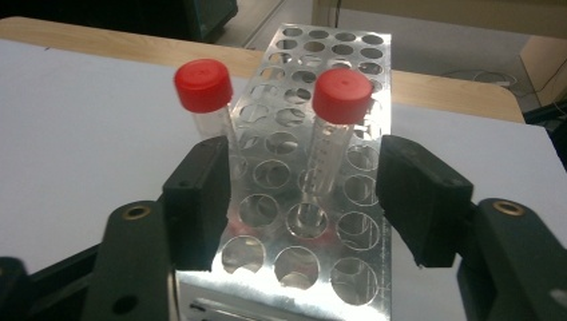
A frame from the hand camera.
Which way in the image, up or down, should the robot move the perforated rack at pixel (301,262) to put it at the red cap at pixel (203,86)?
up
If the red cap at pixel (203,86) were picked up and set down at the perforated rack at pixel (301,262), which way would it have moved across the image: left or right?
right
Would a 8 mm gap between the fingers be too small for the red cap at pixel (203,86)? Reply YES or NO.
YES
